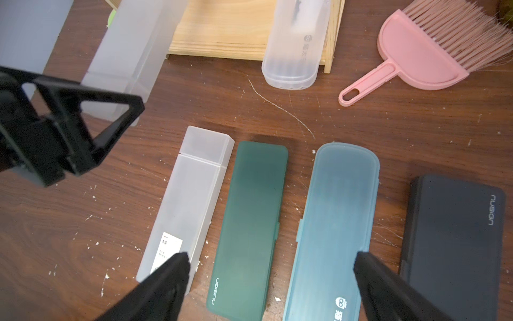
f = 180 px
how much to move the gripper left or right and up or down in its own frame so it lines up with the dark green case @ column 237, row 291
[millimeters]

The sideways and vertical offset from the gripper's axis to the dark green case @ column 237, row 291 is 31 millimeters to the left and 135 millimeters down.

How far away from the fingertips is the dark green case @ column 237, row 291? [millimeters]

Measured from the fingertips, the dark green case @ column 237, row 291 is 152 millimeters away.

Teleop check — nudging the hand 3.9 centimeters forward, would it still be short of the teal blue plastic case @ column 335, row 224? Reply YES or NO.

YES

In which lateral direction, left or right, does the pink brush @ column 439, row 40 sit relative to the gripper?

To line up with the pink brush @ column 439, row 40, the gripper must shift right.

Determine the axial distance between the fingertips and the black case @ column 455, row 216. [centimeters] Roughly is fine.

In the pointing direction, the distance still to close between the jaws and the black case @ column 455, row 216 is 8 centimeters.

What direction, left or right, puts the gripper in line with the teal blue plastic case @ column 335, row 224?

In this image, the teal blue plastic case @ column 335, row 224 sits on the gripper's right.

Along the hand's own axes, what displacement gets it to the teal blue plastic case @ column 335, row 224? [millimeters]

The hand-frame displacement from the fingertips to the teal blue plastic case @ column 335, row 224 is 84 millimeters to the right, 69 millimeters down and 96 millimeters forward.

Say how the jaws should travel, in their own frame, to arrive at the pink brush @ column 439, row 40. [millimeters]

The TCP reaches the pink brush @ column 439, row 40 after a tool-frame translation of 234 millimeters to the right, 115 millimeters up and 222 millimeters forward.

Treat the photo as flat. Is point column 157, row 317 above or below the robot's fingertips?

In the photo, point column 157, row 317 is below the robot's fingertips.

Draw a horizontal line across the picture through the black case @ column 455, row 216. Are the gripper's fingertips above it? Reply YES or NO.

NO.

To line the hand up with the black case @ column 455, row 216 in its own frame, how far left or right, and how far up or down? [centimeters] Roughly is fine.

The in-plane displacement from the gripper axis to the black case @ column 455, row 216 amounts to 19 centimeters to the right and 4 centimeters down.

